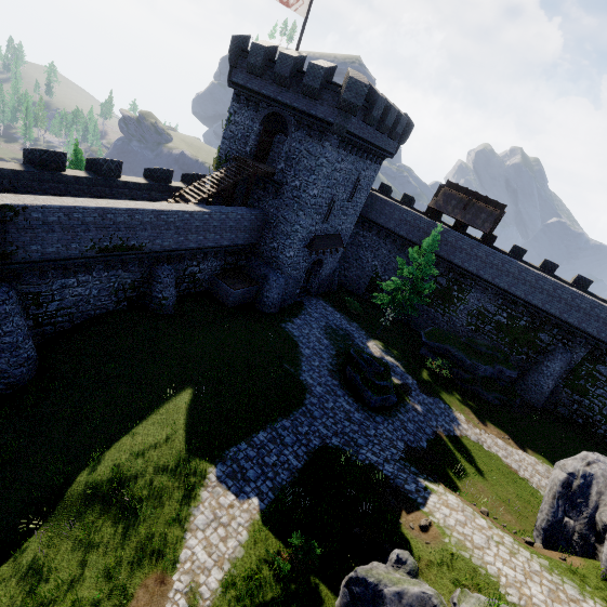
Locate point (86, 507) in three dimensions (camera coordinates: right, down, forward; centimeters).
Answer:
(-793, 746, 1268)

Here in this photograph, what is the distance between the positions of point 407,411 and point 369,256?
64.7ft

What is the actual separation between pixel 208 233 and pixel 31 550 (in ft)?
57.3

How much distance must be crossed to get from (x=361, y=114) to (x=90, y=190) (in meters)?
17.5

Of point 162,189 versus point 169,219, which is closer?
point 169,219

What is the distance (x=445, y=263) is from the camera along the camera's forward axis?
112ft

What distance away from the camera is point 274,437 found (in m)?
17.0

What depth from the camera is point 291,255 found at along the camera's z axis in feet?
89.0

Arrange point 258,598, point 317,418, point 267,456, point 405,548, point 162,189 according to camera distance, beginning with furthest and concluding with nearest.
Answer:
point 162,189, point 317,418, point 267,456, point 405,548, point 258,598

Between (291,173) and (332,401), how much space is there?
16.3m

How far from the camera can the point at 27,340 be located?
16313 mm

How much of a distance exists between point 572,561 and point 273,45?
105 feet

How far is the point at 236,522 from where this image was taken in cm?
1299

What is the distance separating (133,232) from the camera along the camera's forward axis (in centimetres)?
1862

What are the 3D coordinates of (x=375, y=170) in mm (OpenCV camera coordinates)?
(6473, -11845, 30795)

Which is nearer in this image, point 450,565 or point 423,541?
point 450,565

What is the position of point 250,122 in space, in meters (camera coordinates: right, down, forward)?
(-3.99, -13.69, 26.37)

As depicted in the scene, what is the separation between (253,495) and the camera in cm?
1412

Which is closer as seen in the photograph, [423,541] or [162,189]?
[423,541]

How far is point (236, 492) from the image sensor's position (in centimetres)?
1395

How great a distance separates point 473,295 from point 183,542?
3097cm

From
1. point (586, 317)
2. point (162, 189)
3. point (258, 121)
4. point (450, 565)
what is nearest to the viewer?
point (450, 565)

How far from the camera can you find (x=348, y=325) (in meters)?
30.9
